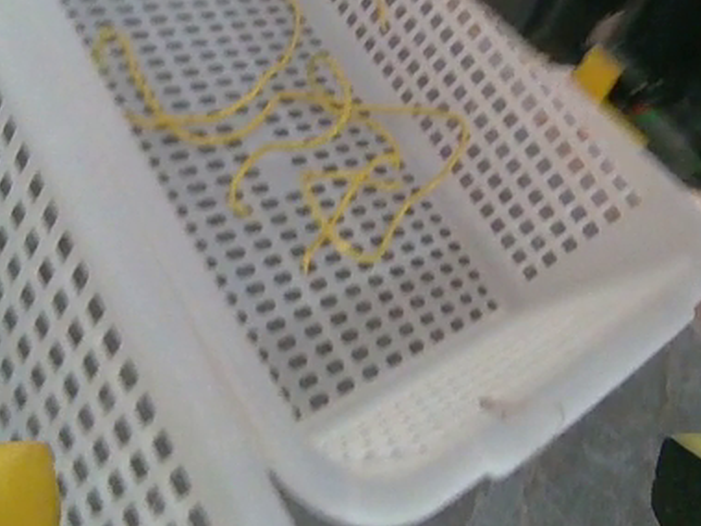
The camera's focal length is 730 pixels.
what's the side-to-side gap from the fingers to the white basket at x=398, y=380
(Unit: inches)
0.8 to the right
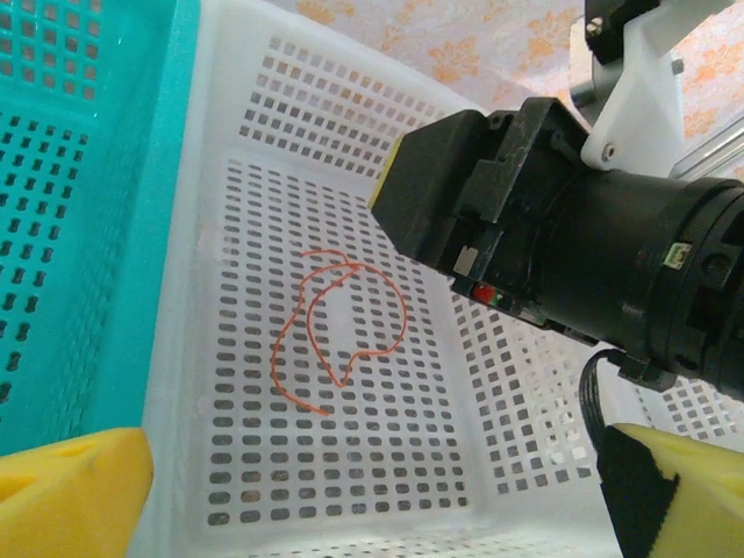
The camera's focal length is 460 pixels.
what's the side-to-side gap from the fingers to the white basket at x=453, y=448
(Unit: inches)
2.2 to the right
